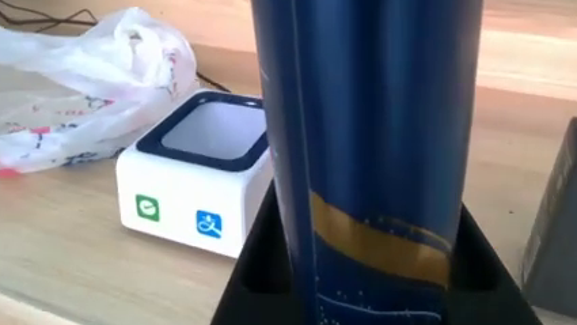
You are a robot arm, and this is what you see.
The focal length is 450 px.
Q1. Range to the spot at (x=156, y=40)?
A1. 0.531 m

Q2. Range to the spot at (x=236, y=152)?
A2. 0.319 m

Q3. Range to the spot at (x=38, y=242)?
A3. 0.352 m

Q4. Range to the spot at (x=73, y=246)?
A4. 0.349 m

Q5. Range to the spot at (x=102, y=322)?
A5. 0.286 m

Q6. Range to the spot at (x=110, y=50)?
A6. 0.558 m

